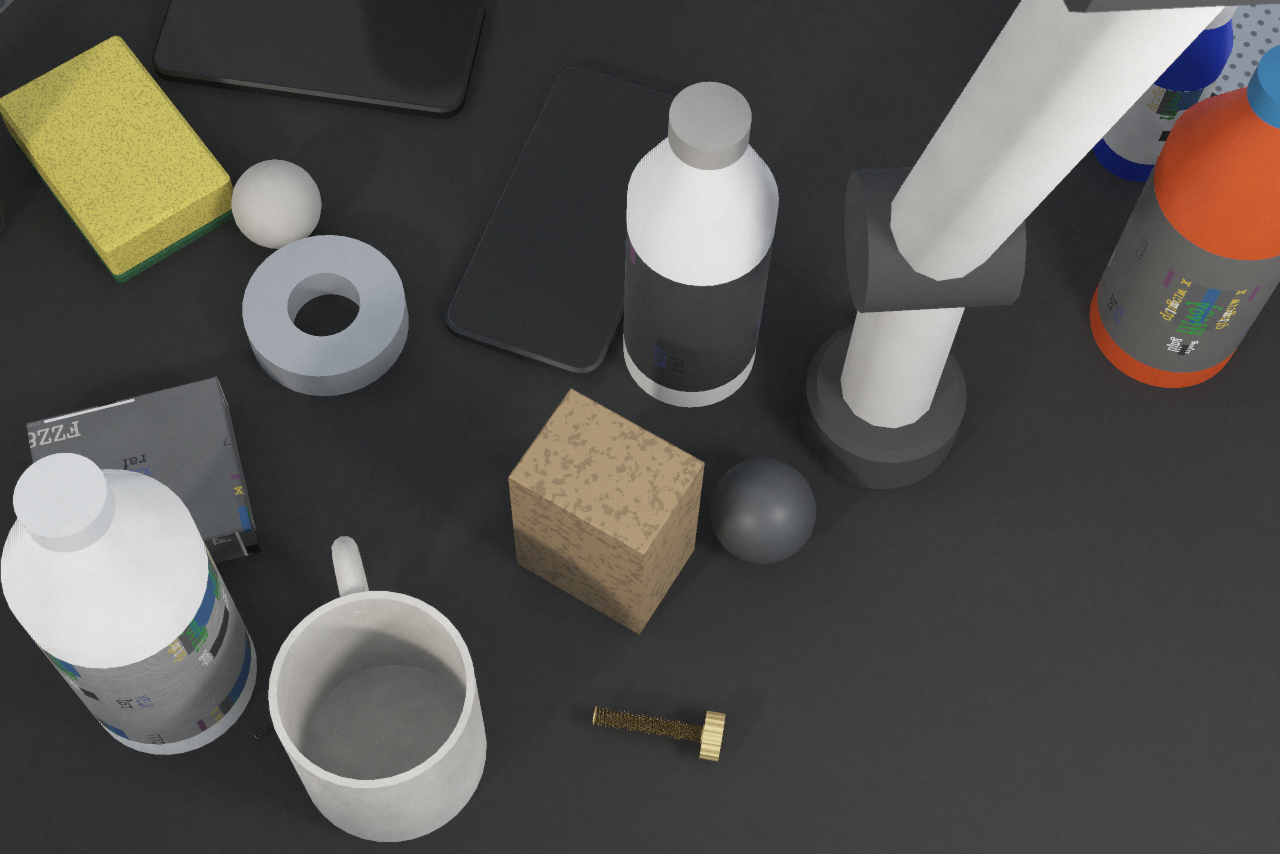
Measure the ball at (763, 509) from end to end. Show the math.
True size ≈ 4.3 cm
Endpoints: (763, 458), (763, 563)
Size in pixels = 563 - 458 = 105 px
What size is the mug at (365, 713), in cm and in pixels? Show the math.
True size ≈ 8.0 cm
Endpoints: (305, 786), (445, 618)
Size in pixels = sqrt((445 - 305)^2 + (786 - 618)^2) = 219 px
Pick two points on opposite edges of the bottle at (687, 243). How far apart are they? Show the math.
True size ≈ 5.7 cm
Endpoints: (626, 241), (771, 247)
Size in pixels = sqrt((771 - 626)^2 + (247 - 241)^2) = 145 px
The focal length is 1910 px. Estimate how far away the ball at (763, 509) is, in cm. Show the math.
Depth = focal length * true size / size in pixels = 1910 * 4.3 / 105 = 78.2 cm
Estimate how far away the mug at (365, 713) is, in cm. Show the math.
Depth = focal length * true size / size in pixels = 1910 * 8.0 / 219 = 69.8 cm
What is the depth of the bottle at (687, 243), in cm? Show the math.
Depth = focal length * true size / size in pixels = 1910 * 5.7 / 145 = 75.1 cm
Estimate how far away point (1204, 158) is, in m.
0.731
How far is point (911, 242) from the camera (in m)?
0.657
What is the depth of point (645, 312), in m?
0.782
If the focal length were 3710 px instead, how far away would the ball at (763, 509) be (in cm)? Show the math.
Depth = focal length * true size / size in pixels = 3710 * 4.3 / 105 = 151.9 cm
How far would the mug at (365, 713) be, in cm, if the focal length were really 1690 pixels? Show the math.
Depth = focal length * true size / size in pixels = 1690 * 8.0 / 219 = 61.7 cm
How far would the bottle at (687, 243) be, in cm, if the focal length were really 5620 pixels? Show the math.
Depth = focal length * true size / size in pixels = 5620 * 5.7 / 145 = 220.9 cm
